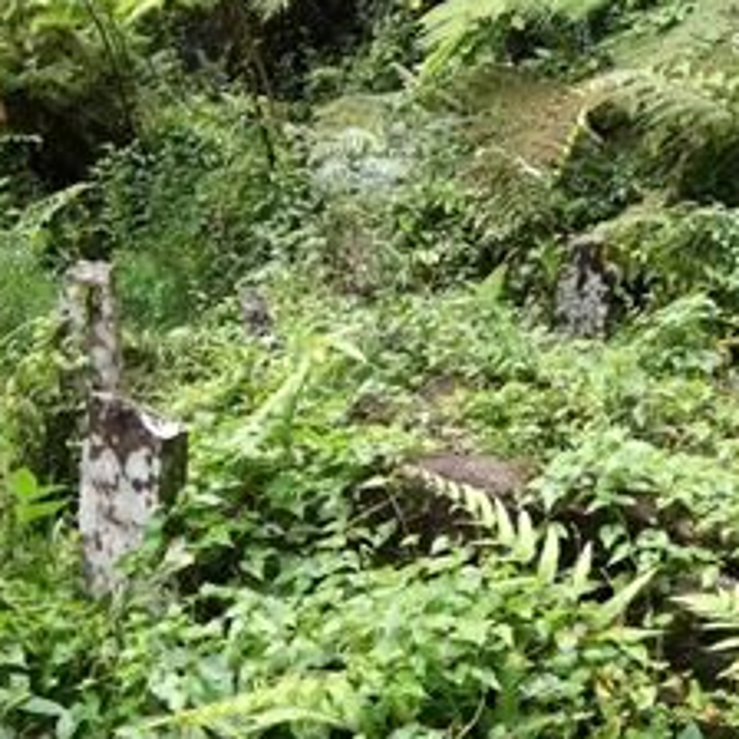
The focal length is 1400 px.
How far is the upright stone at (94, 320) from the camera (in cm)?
413.3
